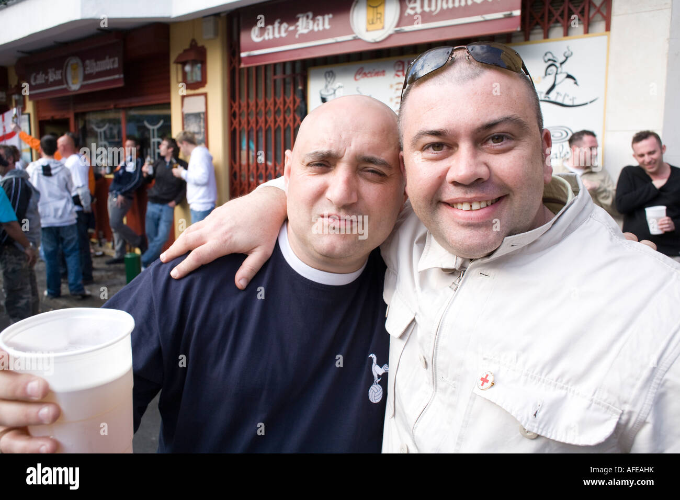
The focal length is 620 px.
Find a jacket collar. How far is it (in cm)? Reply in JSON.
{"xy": [552, 199], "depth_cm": 84.6}
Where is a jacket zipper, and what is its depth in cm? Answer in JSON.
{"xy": [435, 346], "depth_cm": 74.3}
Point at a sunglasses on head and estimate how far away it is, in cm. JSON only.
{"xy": [473, 49], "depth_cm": 75.8}
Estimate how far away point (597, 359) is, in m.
0.65
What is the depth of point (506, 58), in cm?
75.0
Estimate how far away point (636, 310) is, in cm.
65.2
